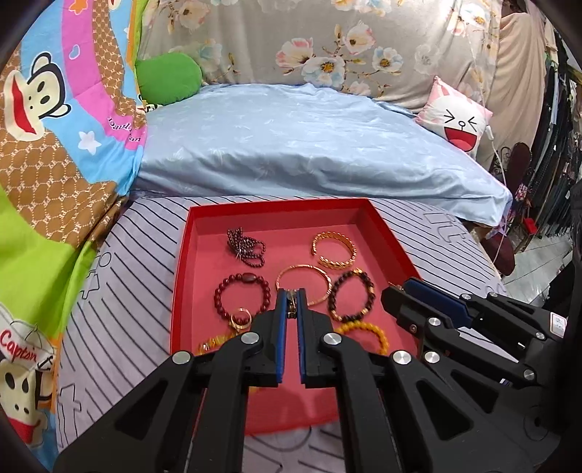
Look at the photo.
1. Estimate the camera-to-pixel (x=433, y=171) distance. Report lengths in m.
0.471
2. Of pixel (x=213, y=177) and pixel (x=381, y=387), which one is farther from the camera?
pixel (x=213, y=177)
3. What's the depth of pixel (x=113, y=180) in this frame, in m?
0.299
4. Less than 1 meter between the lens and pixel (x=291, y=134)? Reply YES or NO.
YES
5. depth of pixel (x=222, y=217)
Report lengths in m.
0.272
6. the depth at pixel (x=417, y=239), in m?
0.322
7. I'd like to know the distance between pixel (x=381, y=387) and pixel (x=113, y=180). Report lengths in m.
0.451
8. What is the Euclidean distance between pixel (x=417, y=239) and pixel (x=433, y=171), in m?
0.276
